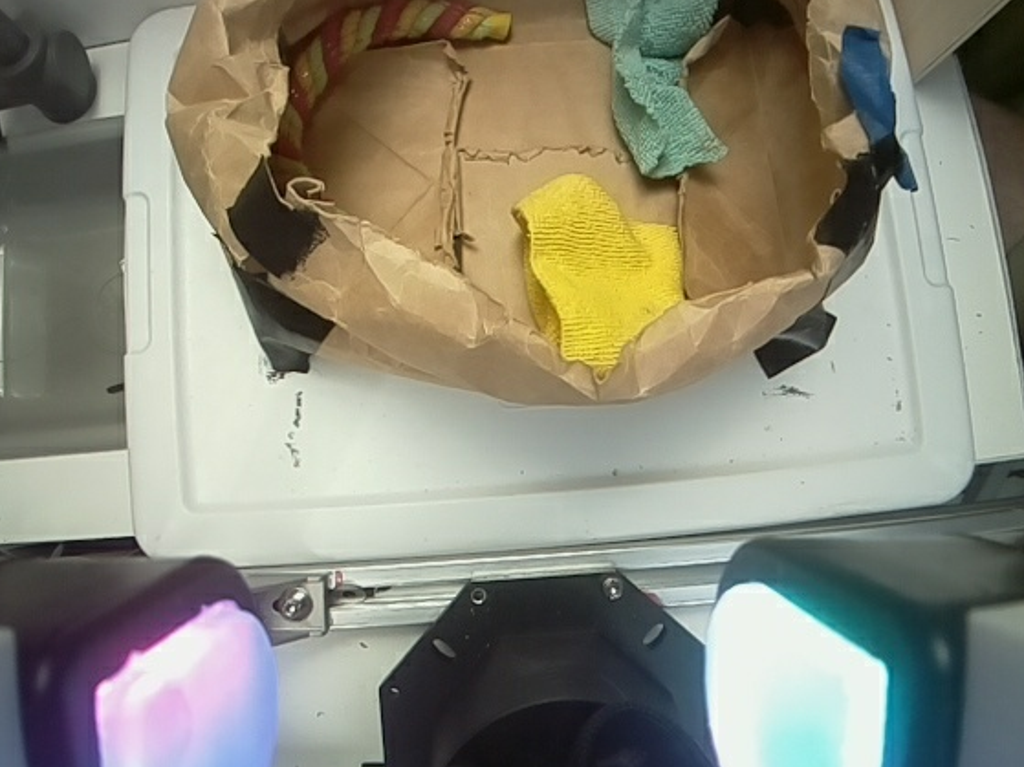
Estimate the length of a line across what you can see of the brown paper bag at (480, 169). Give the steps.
True size ≈ 21.4 cm
Opposite edges: (182, 169), (869, 169)
Size in the image = 869 − 182 = 687 px
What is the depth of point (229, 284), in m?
0.294
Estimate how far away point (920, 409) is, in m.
0.271
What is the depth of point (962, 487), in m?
0.266
